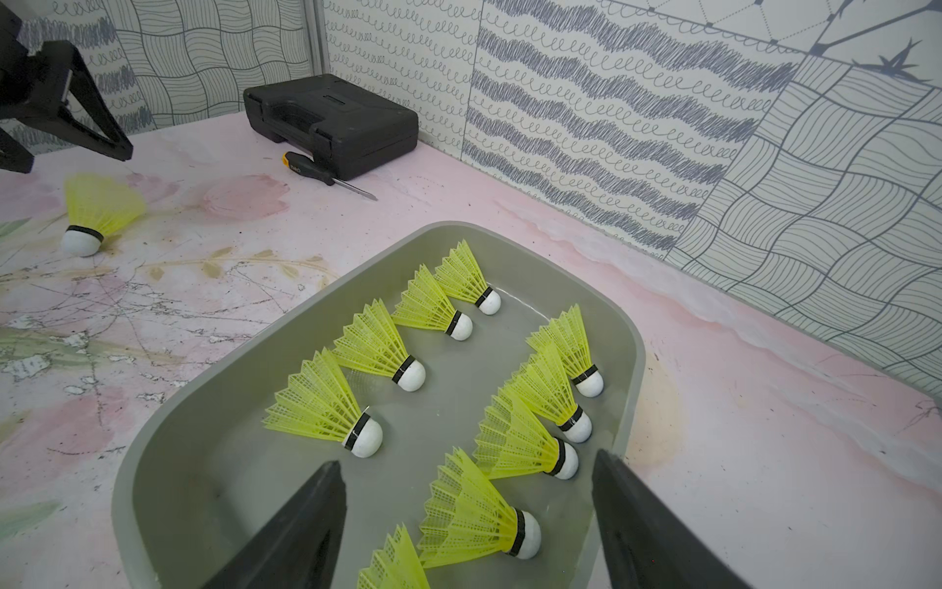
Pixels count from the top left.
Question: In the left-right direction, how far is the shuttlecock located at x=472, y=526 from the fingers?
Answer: It comes to 0.3cm to the right.

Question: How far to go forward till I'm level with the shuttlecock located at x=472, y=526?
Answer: The shuttlecock located at x=472, y=526 is 5.5cm ahead.

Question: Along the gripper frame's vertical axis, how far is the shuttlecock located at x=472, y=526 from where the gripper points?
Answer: Nudge it 12.0cm down.

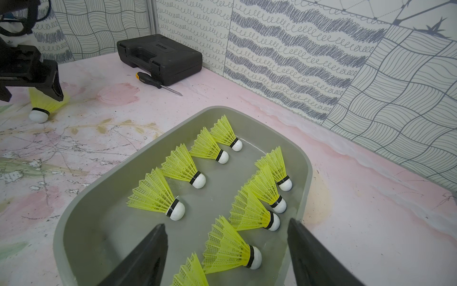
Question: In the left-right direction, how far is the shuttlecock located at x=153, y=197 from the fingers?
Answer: It comes to 10.9cm to the left.

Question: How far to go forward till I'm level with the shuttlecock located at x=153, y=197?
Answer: The shuttlecock located at x=153, y=197 is 11.2cm ahead.

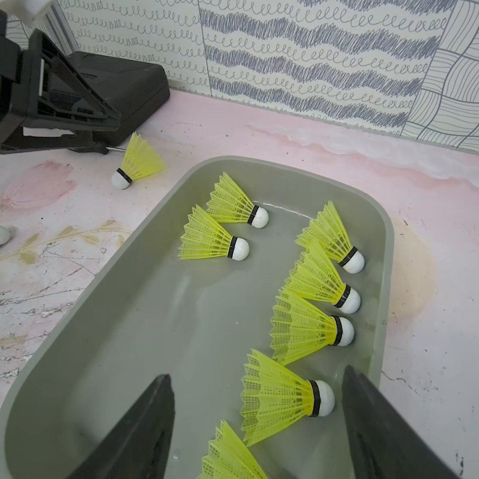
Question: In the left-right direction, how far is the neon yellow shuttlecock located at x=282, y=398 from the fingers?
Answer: It comes to 1.9cm to the right.

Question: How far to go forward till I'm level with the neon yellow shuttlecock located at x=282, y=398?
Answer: The neon yellow shuttlecock located at x=282, y=398 is 7.0cm ahead.

